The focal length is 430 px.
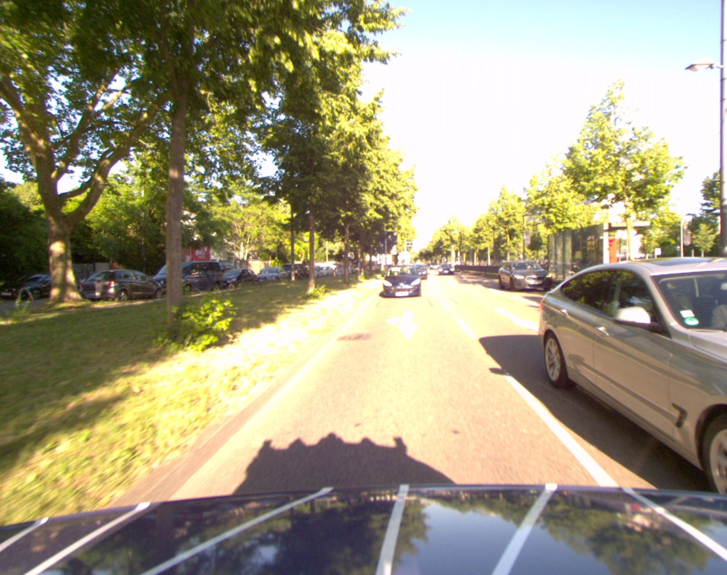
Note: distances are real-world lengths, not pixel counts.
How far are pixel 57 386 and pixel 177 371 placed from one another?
1.33 m

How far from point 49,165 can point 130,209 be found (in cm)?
2192

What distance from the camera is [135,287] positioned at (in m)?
19.8

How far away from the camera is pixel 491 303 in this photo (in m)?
16.0

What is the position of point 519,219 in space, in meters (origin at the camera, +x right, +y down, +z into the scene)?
(13.05, -5.62, 34.39)

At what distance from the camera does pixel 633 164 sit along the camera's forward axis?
594 inches

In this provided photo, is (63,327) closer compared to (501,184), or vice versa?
(63,327)

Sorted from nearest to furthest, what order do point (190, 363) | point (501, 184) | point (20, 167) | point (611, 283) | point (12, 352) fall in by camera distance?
1. point (611, 283)
2. point (190, 363)
3. point (12, 352)
4. point (20, 167)
5. point (501, 184)

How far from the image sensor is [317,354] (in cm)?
821

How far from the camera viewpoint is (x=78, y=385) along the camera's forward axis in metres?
5.88

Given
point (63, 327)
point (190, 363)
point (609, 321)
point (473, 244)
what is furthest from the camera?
point (473, 244)

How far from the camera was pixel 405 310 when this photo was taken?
14.9 m

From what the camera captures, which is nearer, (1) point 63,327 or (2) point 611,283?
(2) point 611,283

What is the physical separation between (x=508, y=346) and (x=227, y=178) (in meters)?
12.8

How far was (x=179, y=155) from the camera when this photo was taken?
7362 mm

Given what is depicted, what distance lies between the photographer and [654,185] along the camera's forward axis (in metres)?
15.0

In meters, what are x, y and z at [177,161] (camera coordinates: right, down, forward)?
(-2.98, -2.08, 7.35)

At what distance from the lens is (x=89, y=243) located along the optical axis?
117 feet

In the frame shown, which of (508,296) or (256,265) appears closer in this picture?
(508,296)

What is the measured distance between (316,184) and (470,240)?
42565 millimetres

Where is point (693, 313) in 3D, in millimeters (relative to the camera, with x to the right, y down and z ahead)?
(3389, 264, 4124)

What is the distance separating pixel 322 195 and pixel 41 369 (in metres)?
10.1

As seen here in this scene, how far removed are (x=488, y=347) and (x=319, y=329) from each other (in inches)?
163
